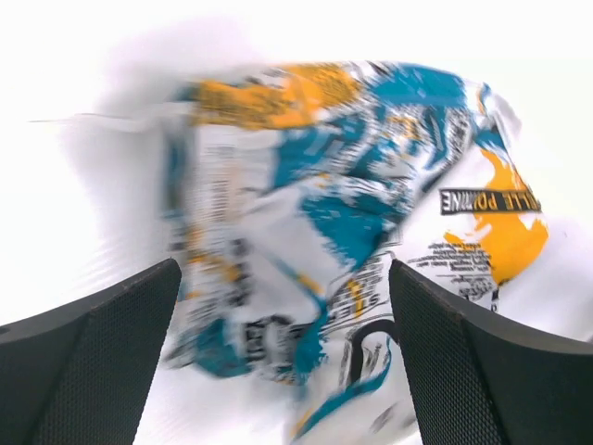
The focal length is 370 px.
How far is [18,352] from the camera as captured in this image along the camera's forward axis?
2.50 inches

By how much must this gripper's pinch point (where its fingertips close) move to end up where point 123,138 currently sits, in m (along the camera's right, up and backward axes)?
(-0.089, 0.065, -0.050)

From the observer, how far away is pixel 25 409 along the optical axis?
6.6 cm

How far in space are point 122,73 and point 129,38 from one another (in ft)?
0.060

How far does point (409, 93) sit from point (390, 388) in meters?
0.258

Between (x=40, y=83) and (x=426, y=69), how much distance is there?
0.249 metres

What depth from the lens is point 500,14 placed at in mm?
294

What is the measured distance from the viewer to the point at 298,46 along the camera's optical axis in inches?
9.01

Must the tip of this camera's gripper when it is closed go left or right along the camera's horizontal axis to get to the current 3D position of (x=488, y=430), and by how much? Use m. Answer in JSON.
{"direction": "right", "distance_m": 0.045}

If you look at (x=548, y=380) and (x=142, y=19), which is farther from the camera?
(x=142, y=19)

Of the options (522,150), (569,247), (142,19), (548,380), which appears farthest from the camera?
(569,247)

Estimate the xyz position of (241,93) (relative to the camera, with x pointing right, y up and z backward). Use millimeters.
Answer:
(-33, 80, -219)

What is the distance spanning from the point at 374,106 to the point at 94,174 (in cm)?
18.5

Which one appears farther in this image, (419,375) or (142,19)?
(142,19)

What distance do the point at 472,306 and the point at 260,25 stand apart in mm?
197

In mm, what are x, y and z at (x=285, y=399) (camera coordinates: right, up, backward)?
(-8, -138, -289)

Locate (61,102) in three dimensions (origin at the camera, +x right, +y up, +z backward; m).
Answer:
(-0.120, 0.063, -0.183)

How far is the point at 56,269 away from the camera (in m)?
0.199

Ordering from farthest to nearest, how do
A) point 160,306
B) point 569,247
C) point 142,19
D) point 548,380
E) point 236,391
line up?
1. point 569,247
2. point 236,391
3. point 142,19
4. point 160,306
5. point 548,380

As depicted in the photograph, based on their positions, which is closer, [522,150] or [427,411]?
[427,411]

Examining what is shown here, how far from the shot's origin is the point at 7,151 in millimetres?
179

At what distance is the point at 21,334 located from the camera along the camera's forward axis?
0.240ft

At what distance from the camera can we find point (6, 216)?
0.605 ft

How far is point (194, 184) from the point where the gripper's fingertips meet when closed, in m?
0.099

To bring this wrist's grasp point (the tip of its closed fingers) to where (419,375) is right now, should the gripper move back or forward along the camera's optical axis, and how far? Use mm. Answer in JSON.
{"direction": "back", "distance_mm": 39}

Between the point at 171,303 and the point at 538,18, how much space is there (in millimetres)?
375

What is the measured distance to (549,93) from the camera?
0.342m
